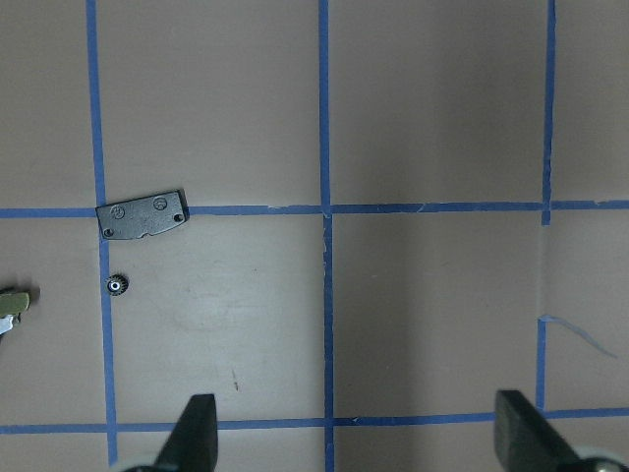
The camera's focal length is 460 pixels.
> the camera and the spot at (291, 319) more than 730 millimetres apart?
No.
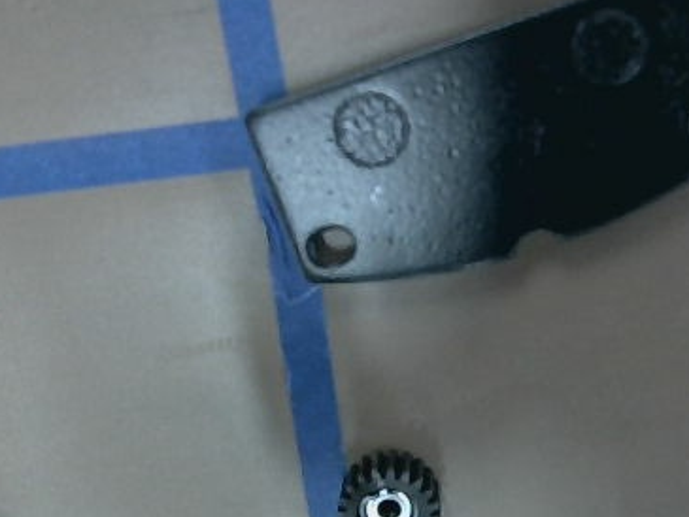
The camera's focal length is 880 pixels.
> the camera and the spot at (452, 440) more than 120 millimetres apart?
Yes.
